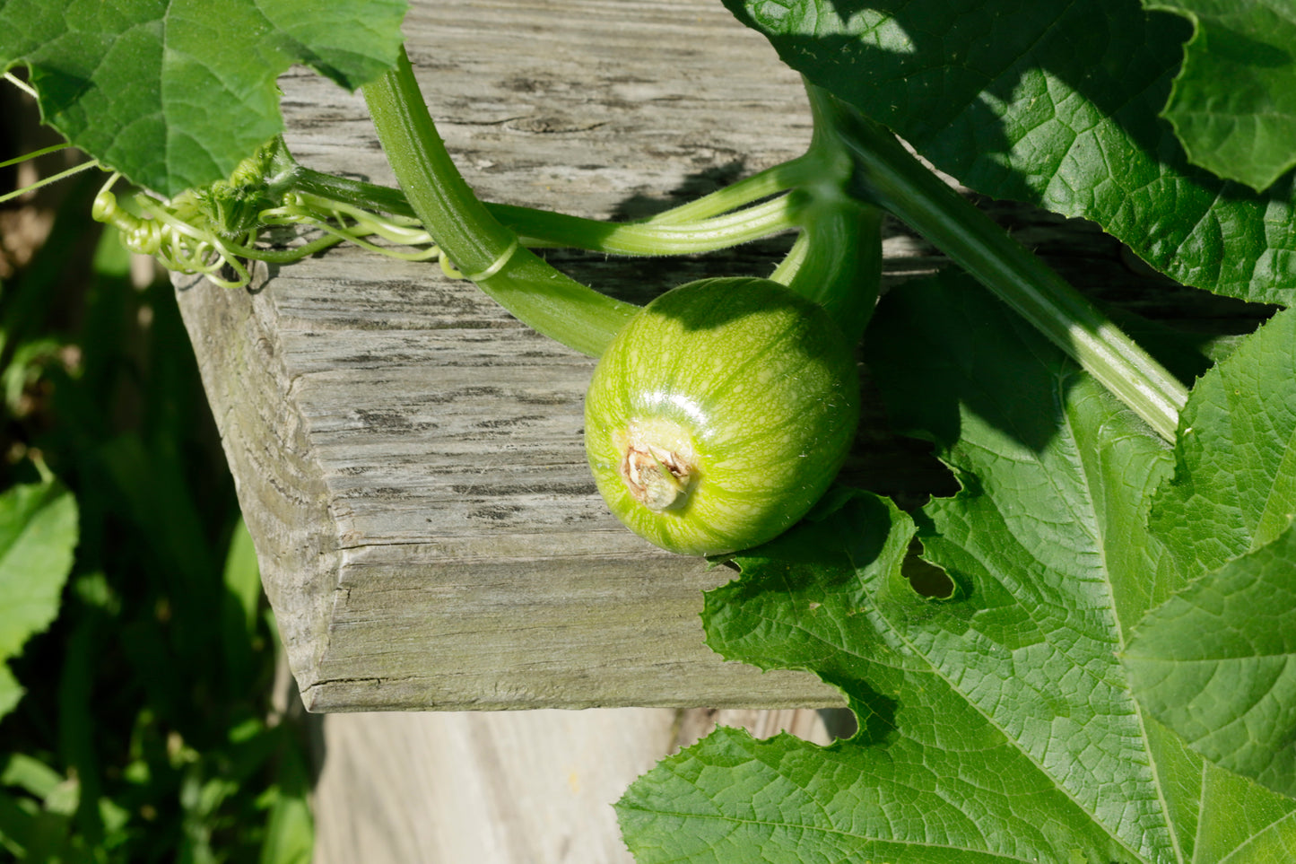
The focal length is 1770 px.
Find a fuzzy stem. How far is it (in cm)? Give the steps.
Pixel: (1004, 267)
Opposite edges: (807, 89), (1178, 418)
Span in pixels = sqrt((1178 - 807)**2 + (418 - 89)**2) = 496 px
Real span ~ 11.9 cm
Distance from the camera = focal length * real span / span in pixels = 1770 * 11.9 / 496 = 42.5 cm
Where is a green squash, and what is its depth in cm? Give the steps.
Pixel: (719, 415)
Opposite edges: (623, 521), (821, 306)
Span in pixels = sqrt((821 - 623)**2 + (521 - 306)**2) = 292 px
Real span ~ 6.5 cm
Distance from the camera = focal length * real span / span in pixels = 1770 * 6.5 / 292 = 39.4 cm
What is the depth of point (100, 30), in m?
0.338
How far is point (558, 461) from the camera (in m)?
0.423
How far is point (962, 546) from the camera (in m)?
0.401
